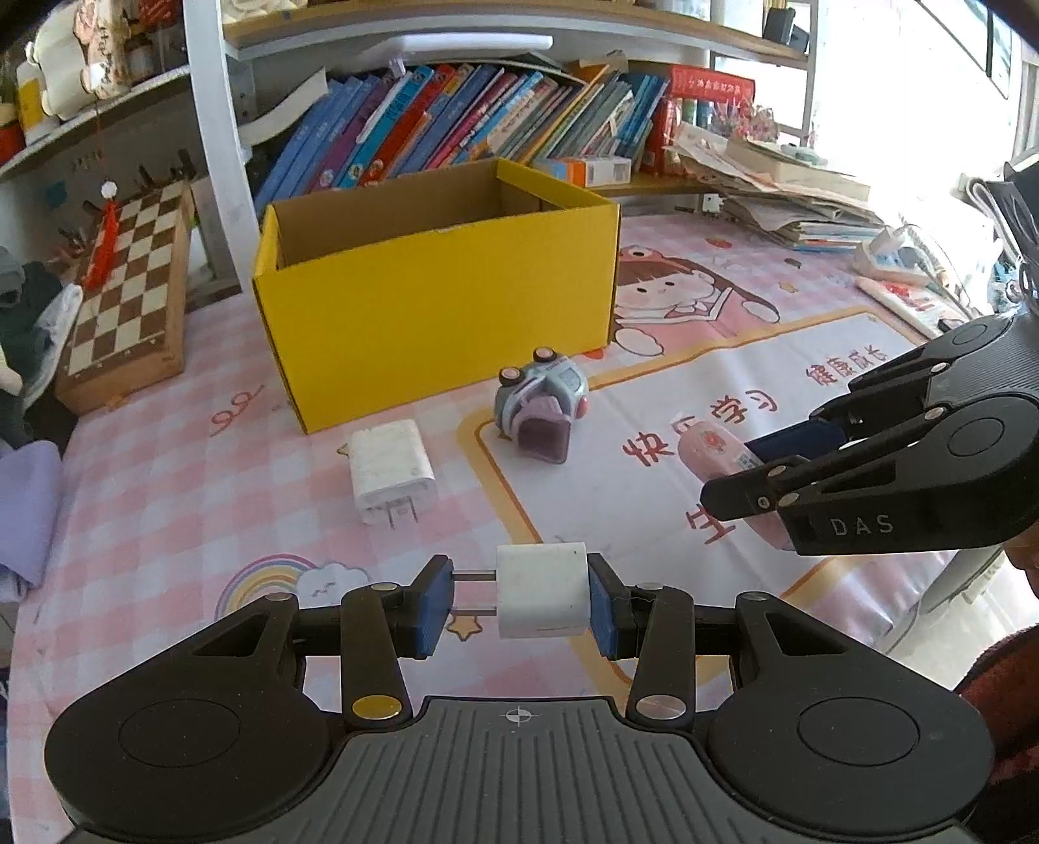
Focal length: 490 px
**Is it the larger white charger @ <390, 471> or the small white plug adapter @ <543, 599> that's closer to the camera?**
the small white plug adapter

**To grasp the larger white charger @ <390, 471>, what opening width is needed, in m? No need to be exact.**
0.04 metres

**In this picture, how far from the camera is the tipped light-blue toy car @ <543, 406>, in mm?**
272 millimetres

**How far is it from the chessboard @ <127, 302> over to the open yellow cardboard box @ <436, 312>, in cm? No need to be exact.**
35 centimetres

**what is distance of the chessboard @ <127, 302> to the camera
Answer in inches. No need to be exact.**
14 inches

